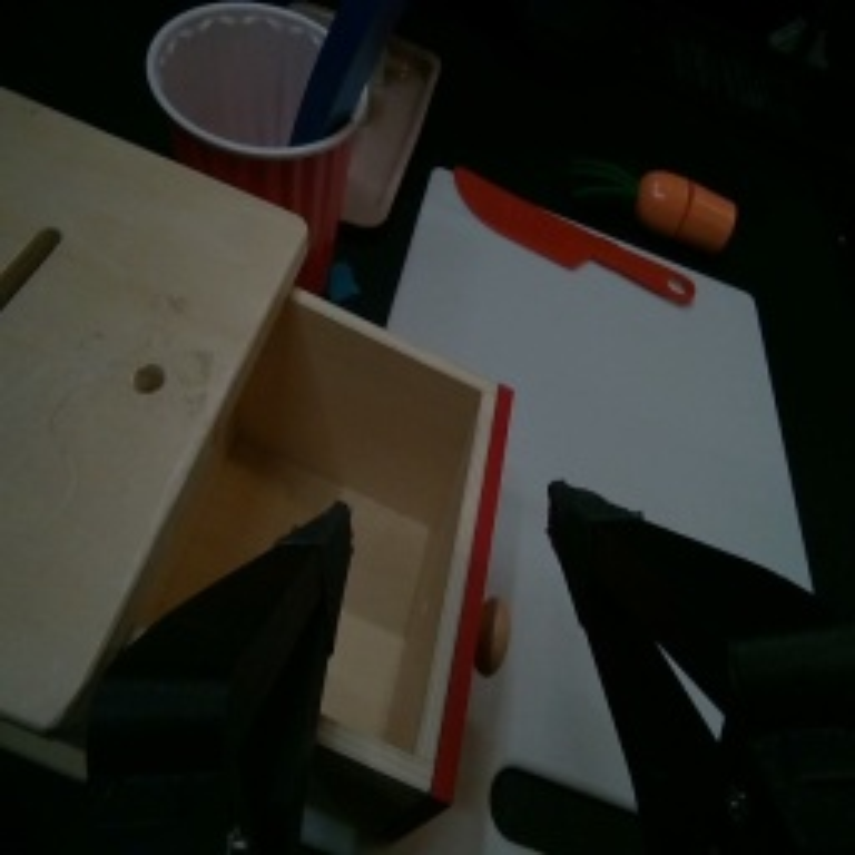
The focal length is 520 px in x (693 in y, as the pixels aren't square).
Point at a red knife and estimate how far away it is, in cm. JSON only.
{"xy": [556, 238], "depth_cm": 38.5}
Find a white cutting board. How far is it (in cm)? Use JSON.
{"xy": [629, 395], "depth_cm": 32.9}
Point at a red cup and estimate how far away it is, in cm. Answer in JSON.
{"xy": [228, 78], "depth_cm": 26.3}
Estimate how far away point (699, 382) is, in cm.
34.7
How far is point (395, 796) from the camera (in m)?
0.139
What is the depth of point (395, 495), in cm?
24.4
